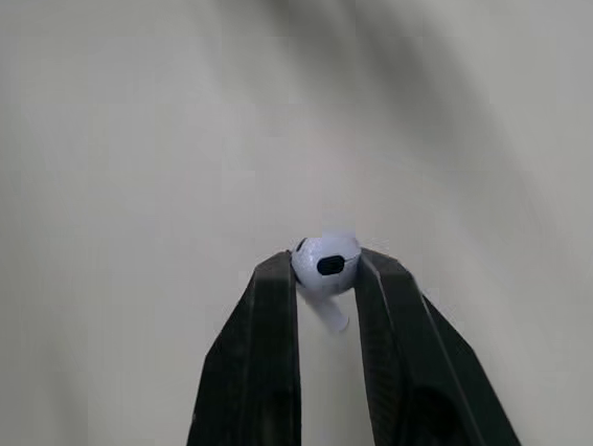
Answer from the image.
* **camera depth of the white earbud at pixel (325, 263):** 0.093 meters
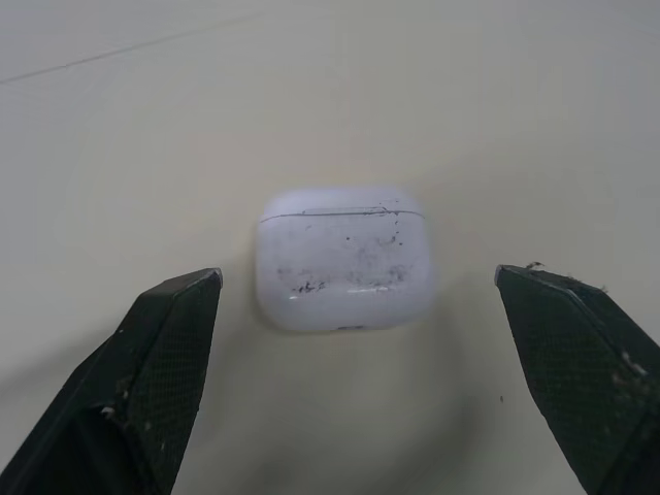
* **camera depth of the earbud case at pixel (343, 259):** 0.104 meters
